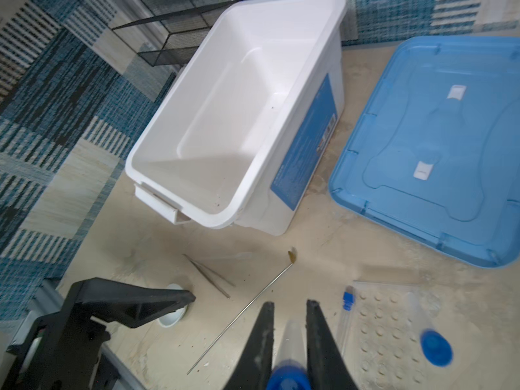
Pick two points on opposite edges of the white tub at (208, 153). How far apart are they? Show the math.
True span ≈ 26.0 cm
Edges: (180, 74), (325, 143)
Apparent span = √((325 - 180)² + (143 - 74)²) = 161 px
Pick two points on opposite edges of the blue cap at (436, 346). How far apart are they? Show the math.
True span ≈ 1.6 cm
Edges: (426, 357), (445, 338)
Apparent span = √((445 - 426)² + (357 - 338)²) = 27 px
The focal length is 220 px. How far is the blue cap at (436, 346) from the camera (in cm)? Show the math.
Distance = focal length × true span / apparent span = 220 × 1.6 / 27 = 13.0 cm
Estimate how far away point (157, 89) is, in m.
0.76
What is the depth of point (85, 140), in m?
0.62
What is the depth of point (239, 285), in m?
0.38
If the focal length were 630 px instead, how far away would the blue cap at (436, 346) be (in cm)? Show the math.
Distance = focal length × true span / apparent span = 630 × 1.6 / 27 = 37.3 cm
